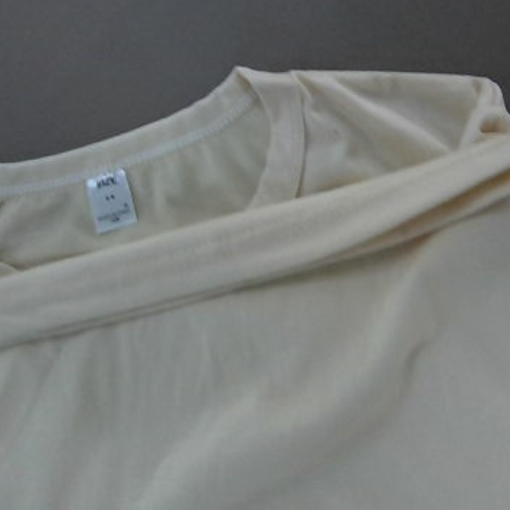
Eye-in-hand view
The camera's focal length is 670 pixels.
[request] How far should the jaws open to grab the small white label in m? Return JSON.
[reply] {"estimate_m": 0.020}
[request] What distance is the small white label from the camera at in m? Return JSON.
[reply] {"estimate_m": 0.317}
